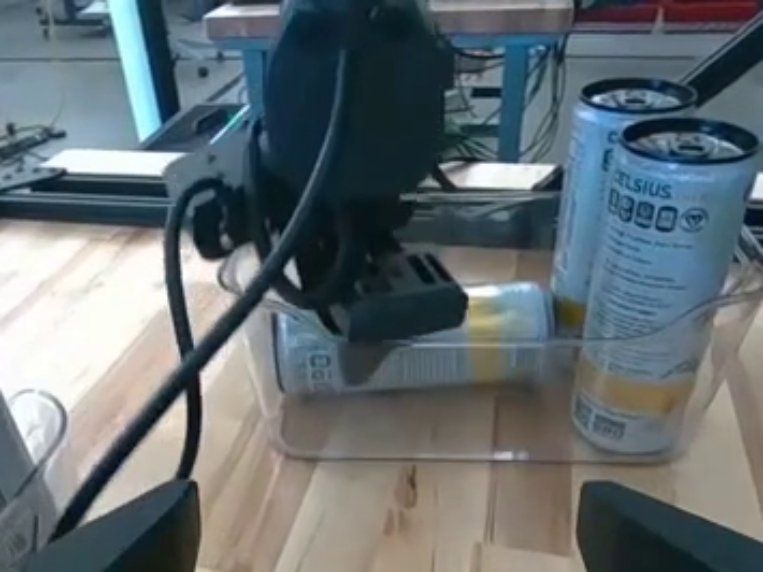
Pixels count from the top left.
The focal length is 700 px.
1. i need the depth for the soda can located at (682, 181)
(A) 1077 millimetres (B) 538 millimetres (C) 269 millimetres (D) 135 millimetres
C
2. Okay, and how long is the soda can located at (682, 181)?
(A) 157 millimetres (B) 77 millimetres
A
3. Can you estimate how wide the soda can located at (682, 181) actually is?
(A) 16 millimetres (B) 89 millimetres (C) 29 millimetres (D) 51 millimetres
D
4. What's the range from the camera to the yellow-banded can located at (491, 351)?
(A) 165 millimetres (B) 349 millimetres
B
